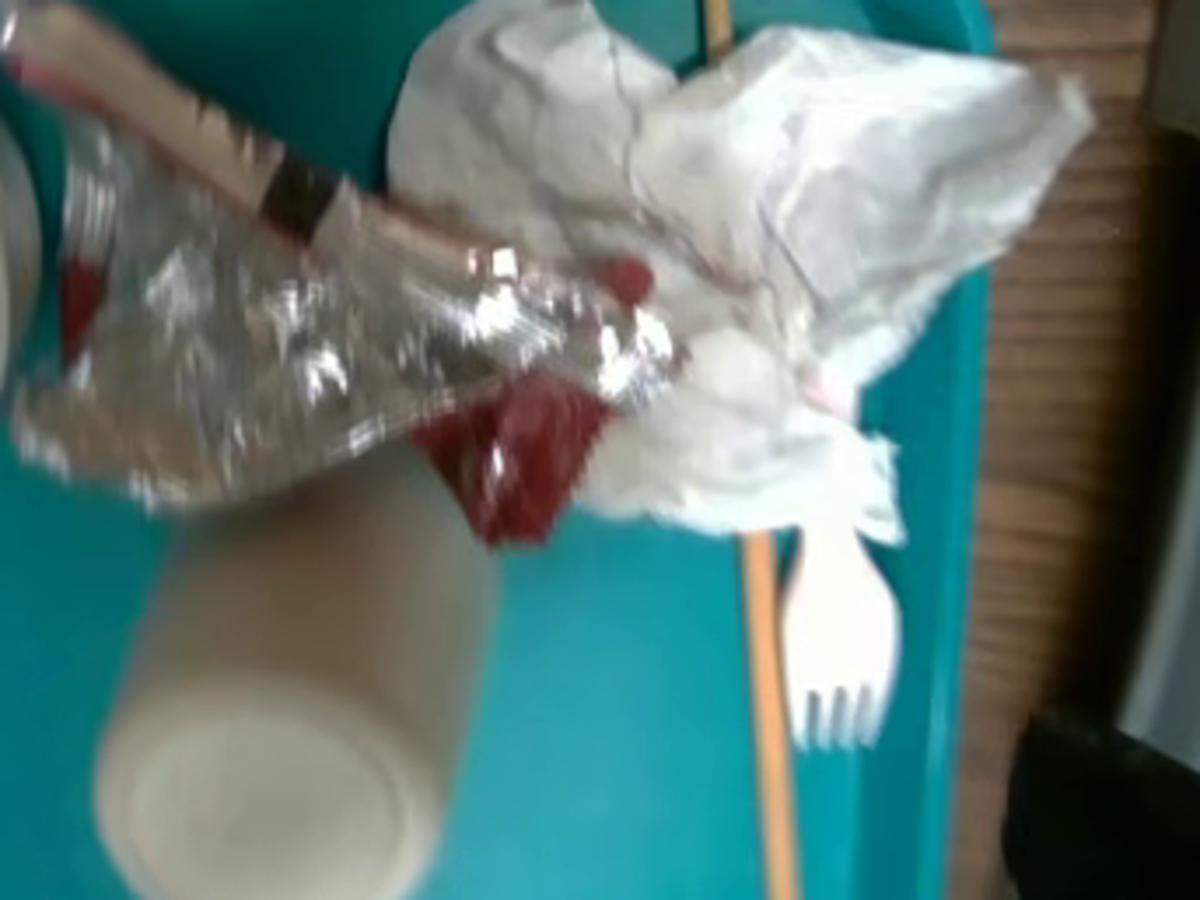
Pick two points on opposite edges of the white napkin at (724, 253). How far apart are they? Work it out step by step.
True span ≈ 10.4 cm
Edges: (392, 123), (916, 329)
Apparent span = √((916 − 392)² + (329 − 123)²) = 563 px
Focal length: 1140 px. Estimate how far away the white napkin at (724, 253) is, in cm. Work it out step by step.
Depth = focal length × true span / apparent span = 1140 × 10.4 / 563 = 21.1 cm
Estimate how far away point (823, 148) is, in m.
0.204
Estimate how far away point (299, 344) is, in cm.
19.4
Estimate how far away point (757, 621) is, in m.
0.258
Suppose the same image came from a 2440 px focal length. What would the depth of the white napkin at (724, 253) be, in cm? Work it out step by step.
Depth = focal length × true span / apparent span = 2440 × 10.4 / 563 = 45.1 cm
